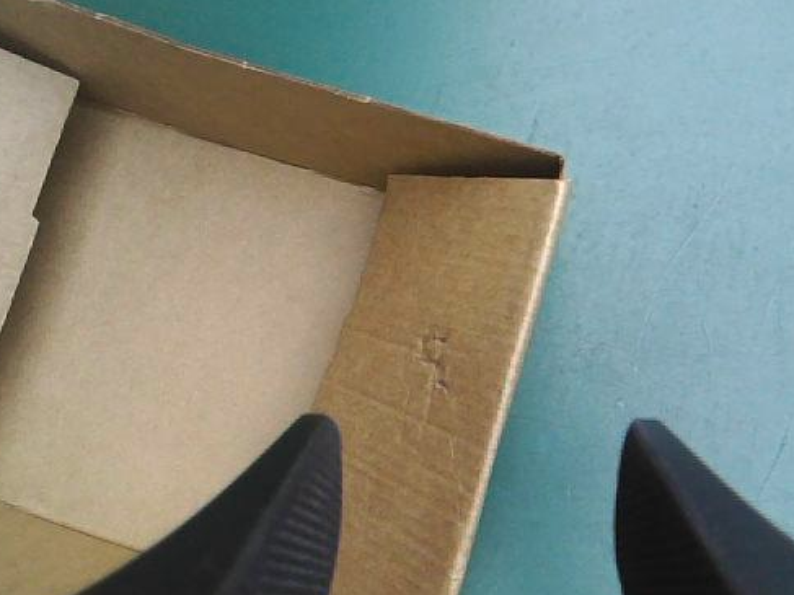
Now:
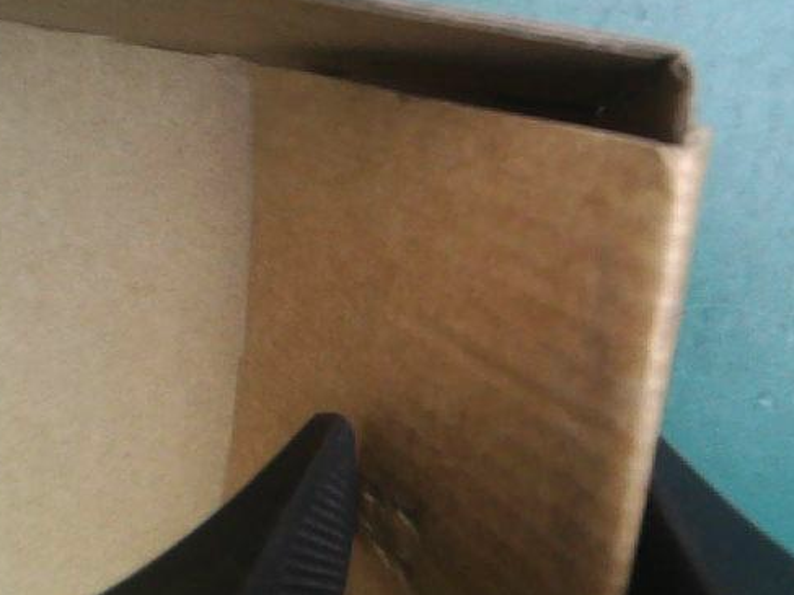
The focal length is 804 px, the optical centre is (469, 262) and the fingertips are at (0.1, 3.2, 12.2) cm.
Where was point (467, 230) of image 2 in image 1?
[488, 219]
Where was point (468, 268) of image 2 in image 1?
[485, 233]
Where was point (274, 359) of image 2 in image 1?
[373, 305]
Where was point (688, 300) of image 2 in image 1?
[584, 342]
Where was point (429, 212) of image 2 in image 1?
[473, 216]
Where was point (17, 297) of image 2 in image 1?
[226, 295]
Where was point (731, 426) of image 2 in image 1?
[602, 415]
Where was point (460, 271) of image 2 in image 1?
[481, 235]
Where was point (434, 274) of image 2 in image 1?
[469, 239]
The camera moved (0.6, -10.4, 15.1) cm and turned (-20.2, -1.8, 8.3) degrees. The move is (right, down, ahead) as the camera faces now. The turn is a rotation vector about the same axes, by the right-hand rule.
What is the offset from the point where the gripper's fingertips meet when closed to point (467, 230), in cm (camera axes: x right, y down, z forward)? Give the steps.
In image 1: (488, 219)
Lens distortion: small
Corrected for the turn = (488, 219) rotated by (20.2, 1.8, -8.3) degrees = (487, -87)
Shift in y = -87 - 230 = -317 px
Pixels from centre = -87 - 262 = -349 px
Depth = (focal length * move down - pixels from centre * move ahead) / shift = (804 * (-10.4) - (-349) * 15.1) / (-317) = (-8361.6 - (-5269.9)) / (-317) = -3091.7 / (-317) = 9.8 cm
Right of the camera = (x - centre x) * depth / focal length = (467 - 469) * 9.8 / 804 = 0.0 cm
Down from the camera = (y - centre y) * depth / focal length = (230 - 262) * 9.8 / 804 = -0.4 cm
Offset = (right, down, depth) - fingertips = (0.0, -0.4, 9.8) - (0.1, 3.2, 12.2) = (-0.1, -3.6, -2.4) cm
Would the fingertips close on that exact spot? no
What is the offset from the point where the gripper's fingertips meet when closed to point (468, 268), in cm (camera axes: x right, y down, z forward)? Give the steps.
In image 1: (485, 233)
Lens distortion: small
Corrected for the turn = (485, 233) rotated by (20.2, 1.8, -8.3) degrees = (486, -71)
Shift in y = -71 - 268 = -339 px
Pixels from centre = -71 - 262 = -333 px
Depth = (focal length * move down - pixels from centre * move ahead) / shift = (804 * (-10.4) - (-333) * 15.1) / (-339) = (-8361.6 - (-5028.3)) / (-339) = -3333.3 / (-339) = 9.8 cm
Right of the camera = (x - centre x) * depth / focal length = (468 - 469) * 9.8 / 804 = 0.0 cm
Down from the camera = (y - centre y) * depth / focal length = (268 - 262) * 9.8 / 804 = 0.1 cm
Offset = (right, down, depth) - fingertips = (0.0, 0.1, 9.8) - (0.1, 3.2, 12.2) = (-0.1, -3.1, -2.4) cm
Would the fingertips close on that exact spot? no
